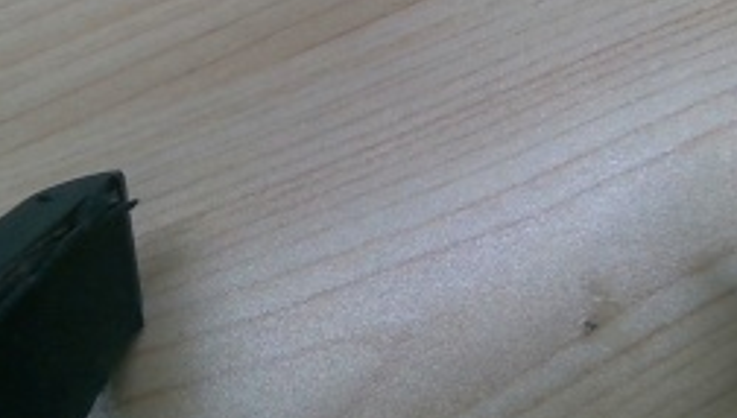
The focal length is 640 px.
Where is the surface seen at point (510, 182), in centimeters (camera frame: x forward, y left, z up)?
(10.6, -2.4, 0.5)

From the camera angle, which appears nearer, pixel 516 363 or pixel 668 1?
pixel 516 363

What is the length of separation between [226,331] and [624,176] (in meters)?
0.069

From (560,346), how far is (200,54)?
0.265 ft

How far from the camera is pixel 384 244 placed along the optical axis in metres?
0.103

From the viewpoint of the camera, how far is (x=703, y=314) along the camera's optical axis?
0.097 meters

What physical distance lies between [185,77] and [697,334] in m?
0.096

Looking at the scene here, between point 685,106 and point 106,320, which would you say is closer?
point 106,320

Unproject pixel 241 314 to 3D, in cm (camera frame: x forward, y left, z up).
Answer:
(10.0, 2.0, -1.6)

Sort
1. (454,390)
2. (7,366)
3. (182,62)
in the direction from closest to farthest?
(7,366), (454,390), (182,62)

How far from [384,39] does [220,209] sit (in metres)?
0.044

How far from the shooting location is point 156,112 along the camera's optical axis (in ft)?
0.371

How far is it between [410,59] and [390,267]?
40 millimetres

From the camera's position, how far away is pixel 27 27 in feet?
0.396

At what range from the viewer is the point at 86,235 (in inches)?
2.91

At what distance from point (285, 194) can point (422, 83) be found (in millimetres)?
32

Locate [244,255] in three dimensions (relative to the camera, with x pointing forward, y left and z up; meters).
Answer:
(0.103, 0.020, -0.007)

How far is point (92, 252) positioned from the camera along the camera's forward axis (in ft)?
0.248

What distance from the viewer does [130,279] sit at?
86 mm

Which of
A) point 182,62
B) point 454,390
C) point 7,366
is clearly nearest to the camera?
point 7,366

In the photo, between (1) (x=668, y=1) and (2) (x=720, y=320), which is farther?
(1) (x=668, y=1)

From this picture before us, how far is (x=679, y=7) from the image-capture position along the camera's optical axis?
0.389 ft

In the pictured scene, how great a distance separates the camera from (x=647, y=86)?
0.112 metres
